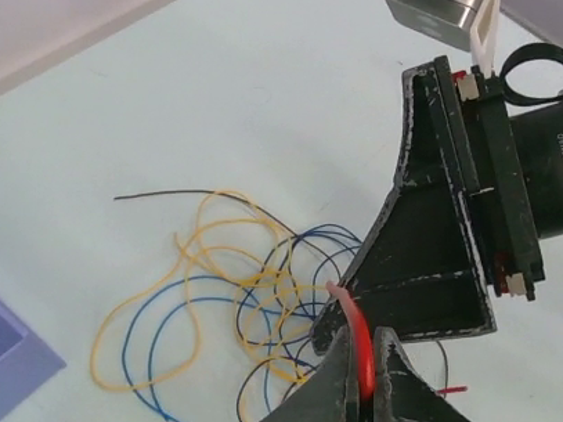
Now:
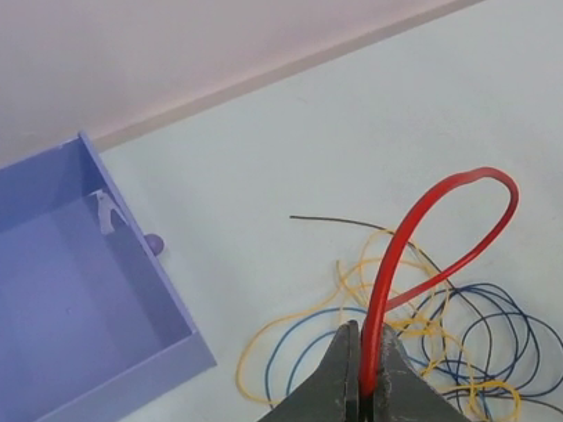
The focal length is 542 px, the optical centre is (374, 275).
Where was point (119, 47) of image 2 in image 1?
out of view
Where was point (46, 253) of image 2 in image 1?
out of view
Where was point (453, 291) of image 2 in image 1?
[295, 238]
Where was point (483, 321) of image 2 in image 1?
[329, 261]
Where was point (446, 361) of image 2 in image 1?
[301, 306]
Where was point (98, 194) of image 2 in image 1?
out of view
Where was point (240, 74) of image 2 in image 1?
[19, 54]
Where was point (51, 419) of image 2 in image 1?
out of view
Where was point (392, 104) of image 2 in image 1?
[198, 64]
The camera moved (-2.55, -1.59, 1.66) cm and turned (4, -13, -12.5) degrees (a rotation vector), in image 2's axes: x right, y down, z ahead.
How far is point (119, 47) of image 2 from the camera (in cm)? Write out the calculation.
Same point in image 1: out of view, so can't triangulate
Estimated depth ≈ 50.6 cm
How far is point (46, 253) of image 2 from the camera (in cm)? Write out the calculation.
Same point in image 1: out of view, so can't triangulate
Estimated depth ≈ 48.3 cm
